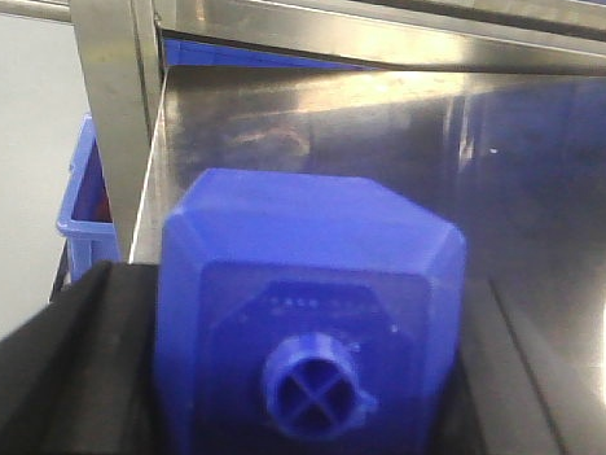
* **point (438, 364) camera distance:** 89 mm.
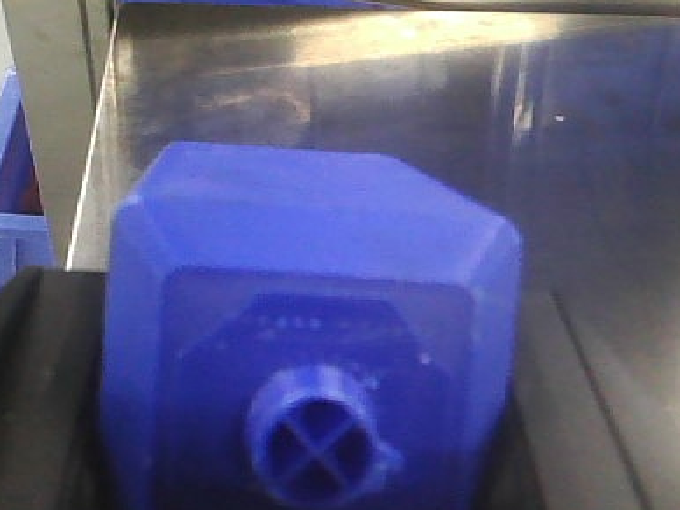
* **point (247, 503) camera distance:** 90 mm.
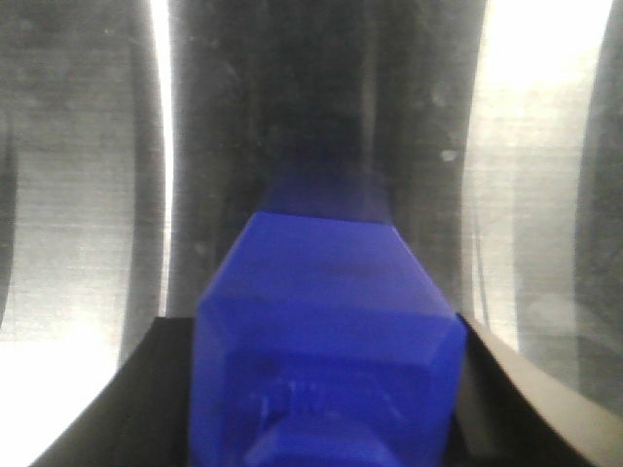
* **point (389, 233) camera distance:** 136 mm.
